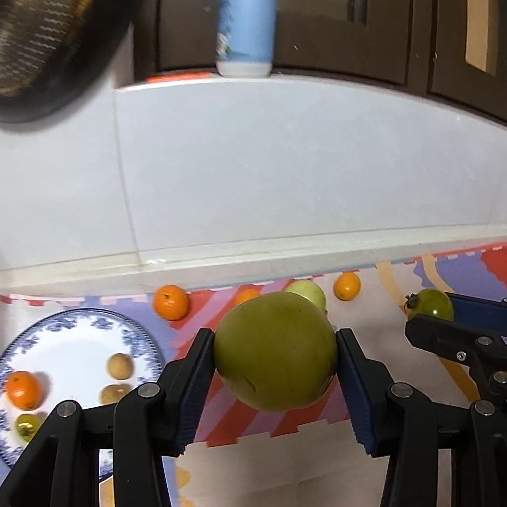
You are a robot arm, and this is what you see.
<question>What distance is there between the blue-patterned plate at pixel (x=68, y=348) and the large yellow-green fruit at pixel (x=273, y=344) (millimeters)?</question>
<answer>291 millimeters.</answer>
<question>What's the minimum gripper opening that fits around the large yellow-green fruit at pixel (x=273, y=344) (millimeters)?</question>
<answer>47 millimeters.</answer>
<question>Which one is more in the foreground, the large yellow-green fruit at pixel (x=273, y=344) or the blue-patterned plate?</question>
<answer>The large yellow-green fruit.</answer>
